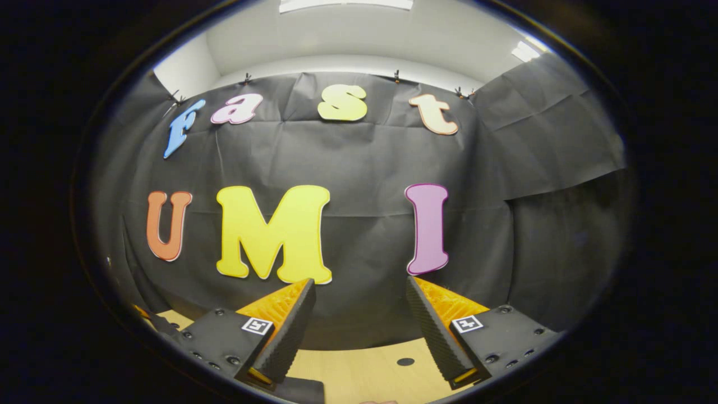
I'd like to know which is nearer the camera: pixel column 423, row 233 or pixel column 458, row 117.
In the depth comparison of pixel column 423, row 233 and pixel column 458, row 117, the closer one is pixel column 423, row 233.
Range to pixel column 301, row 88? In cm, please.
The camera sees pixel column 301, row 88 at a depth of 56.0 cm.
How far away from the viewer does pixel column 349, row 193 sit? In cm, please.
From the viewpoint of this photo, pixel column 349, row 193 is 49.5 cm away.
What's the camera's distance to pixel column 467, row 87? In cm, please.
The distance from the camera to pixel column 467, row 87 comes out to 66.3 cm.
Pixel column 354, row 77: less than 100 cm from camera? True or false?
True
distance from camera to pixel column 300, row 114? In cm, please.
Seen from the camera, pixel column 300, row 114 lies at a depth of 53.7 cm.
